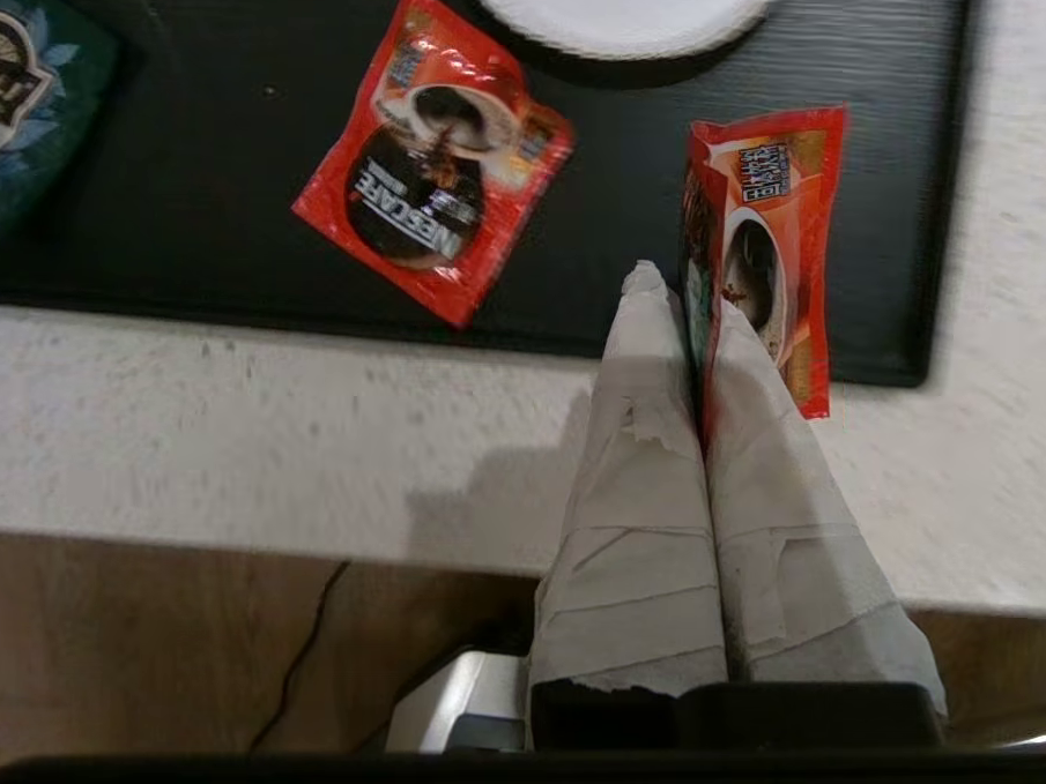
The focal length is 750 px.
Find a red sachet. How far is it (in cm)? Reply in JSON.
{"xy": [449, 152], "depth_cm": 21.4}
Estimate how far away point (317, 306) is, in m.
0.237
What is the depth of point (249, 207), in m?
0.234
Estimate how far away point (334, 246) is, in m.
0.232
